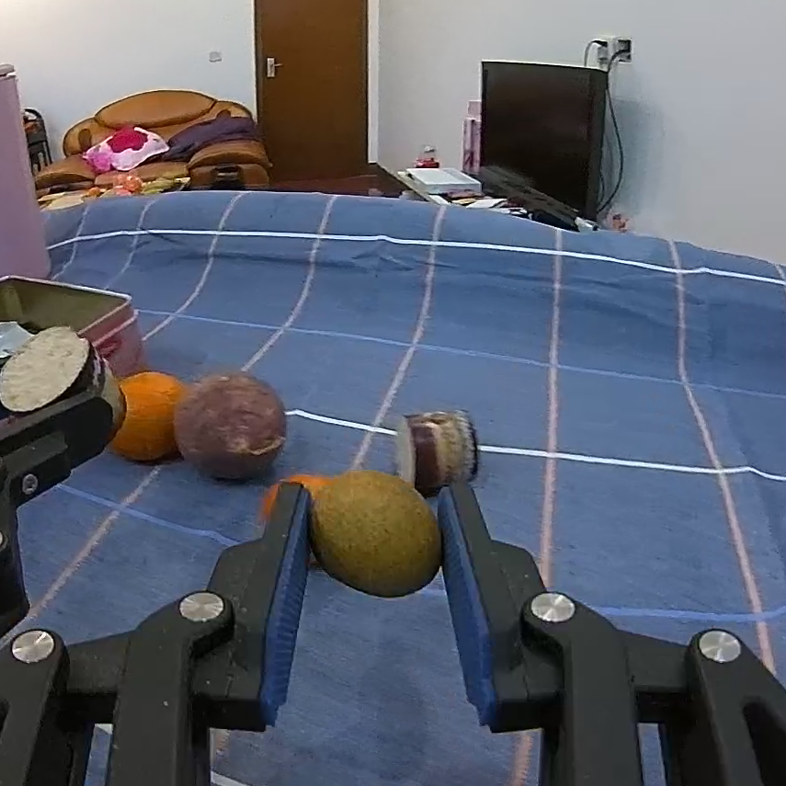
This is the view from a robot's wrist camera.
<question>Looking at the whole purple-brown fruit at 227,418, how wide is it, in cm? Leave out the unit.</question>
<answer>4.8</answer>
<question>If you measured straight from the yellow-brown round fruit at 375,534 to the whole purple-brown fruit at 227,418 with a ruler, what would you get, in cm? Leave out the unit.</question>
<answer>13.5</answer>
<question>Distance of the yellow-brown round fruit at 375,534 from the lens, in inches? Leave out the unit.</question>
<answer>4.1</answer>
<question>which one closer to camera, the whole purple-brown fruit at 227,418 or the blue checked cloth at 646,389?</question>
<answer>whole purple-brown fruit</answer>
